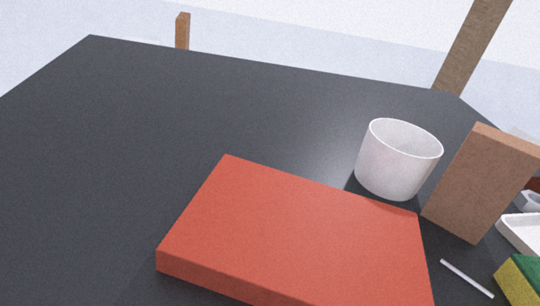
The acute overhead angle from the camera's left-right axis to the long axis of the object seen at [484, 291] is 45 deg.
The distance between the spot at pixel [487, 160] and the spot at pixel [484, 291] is 14.0 cm.
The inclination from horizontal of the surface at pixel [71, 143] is 0 deg.
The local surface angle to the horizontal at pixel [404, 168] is 88 deg.
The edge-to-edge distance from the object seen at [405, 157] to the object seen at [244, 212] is 4.8 cm.
